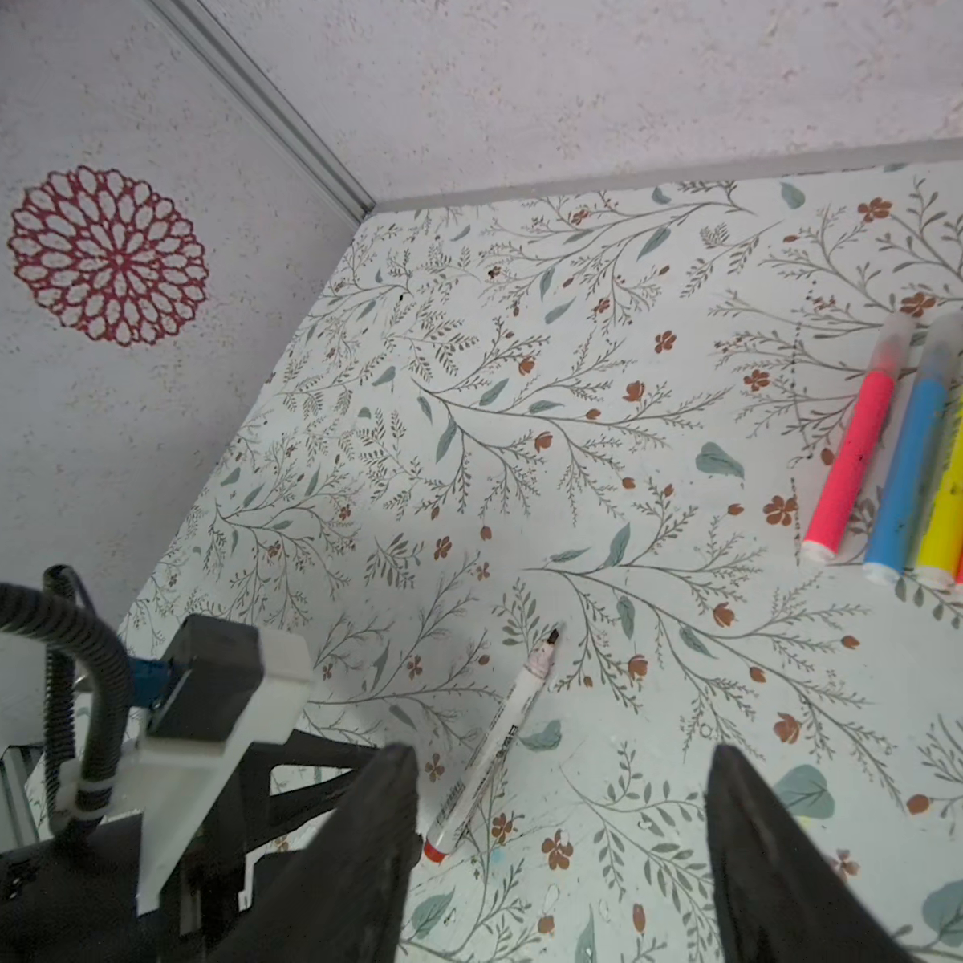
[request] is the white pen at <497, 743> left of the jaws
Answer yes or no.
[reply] Yes
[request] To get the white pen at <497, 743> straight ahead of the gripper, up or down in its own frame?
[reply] Down
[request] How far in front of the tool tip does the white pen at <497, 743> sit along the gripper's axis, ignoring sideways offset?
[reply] 15.0 centimetres
